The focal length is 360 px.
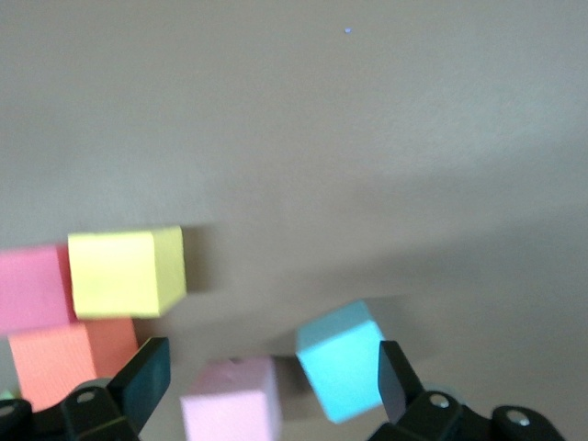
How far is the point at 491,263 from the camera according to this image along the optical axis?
30.6 centimetres

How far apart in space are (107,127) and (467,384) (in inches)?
15.30

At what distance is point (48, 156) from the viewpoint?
30.9 cm

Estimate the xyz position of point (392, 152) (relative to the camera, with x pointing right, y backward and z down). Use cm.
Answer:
(8.1, -30.1, -6.1)

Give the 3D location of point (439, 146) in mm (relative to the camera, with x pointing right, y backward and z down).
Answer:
(121, -300, -66)

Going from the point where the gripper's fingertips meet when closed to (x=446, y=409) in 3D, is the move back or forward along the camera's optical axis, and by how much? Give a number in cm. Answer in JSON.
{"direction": "back", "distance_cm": 6.3}

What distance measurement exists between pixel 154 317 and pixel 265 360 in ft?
0.351

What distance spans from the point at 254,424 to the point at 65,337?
0.151m

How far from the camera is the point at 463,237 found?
305 millimetres

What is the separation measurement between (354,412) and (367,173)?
0.188m

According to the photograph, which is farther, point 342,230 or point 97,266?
point 342,230

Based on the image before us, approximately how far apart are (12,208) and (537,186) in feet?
1.503

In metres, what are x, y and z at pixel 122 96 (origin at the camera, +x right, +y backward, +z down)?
(-0.150, -0.303, -0.109)

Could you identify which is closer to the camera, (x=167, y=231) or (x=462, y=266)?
(x=167, y=231)

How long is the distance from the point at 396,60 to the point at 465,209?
0.139 m

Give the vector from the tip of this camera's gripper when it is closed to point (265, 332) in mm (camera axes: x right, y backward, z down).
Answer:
(-17, -152, 34)

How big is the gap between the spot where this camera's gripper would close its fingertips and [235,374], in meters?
0.144

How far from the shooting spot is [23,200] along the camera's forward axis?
0.312m

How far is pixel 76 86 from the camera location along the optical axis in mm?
304

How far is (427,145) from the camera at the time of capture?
0.300m

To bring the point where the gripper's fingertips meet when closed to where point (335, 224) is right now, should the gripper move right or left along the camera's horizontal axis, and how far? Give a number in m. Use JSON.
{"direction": "right", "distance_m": 0.044}

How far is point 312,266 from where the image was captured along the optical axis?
1.019ft

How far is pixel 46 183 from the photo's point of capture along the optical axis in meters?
0.311

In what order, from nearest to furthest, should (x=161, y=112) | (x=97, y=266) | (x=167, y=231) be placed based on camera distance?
(x=97, y=266) → (x=167, y=231) → (x=161, y=112)

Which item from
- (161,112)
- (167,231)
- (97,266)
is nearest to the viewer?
(97,266)

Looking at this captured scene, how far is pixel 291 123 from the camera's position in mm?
302

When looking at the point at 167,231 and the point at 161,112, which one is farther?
the point at 161,112
